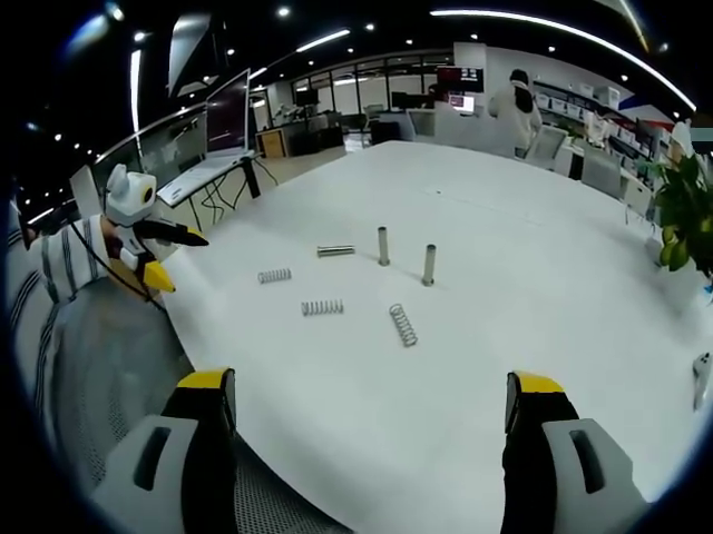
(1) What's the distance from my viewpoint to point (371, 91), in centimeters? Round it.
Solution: about 453 cm
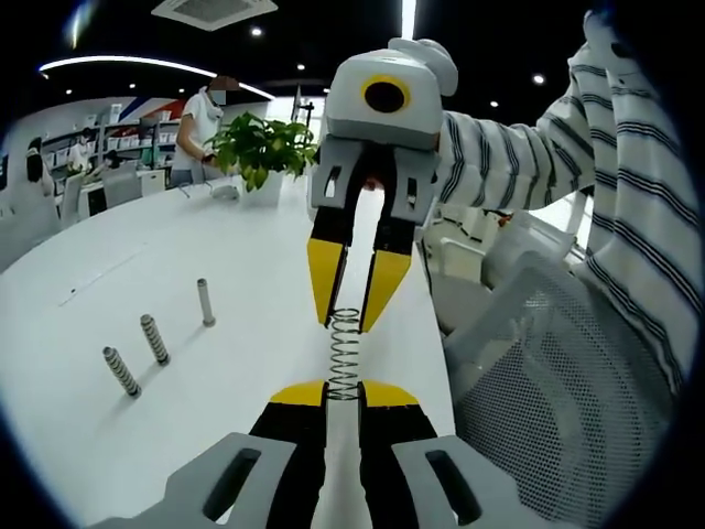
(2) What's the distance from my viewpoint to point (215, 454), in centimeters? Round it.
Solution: about 4 cm
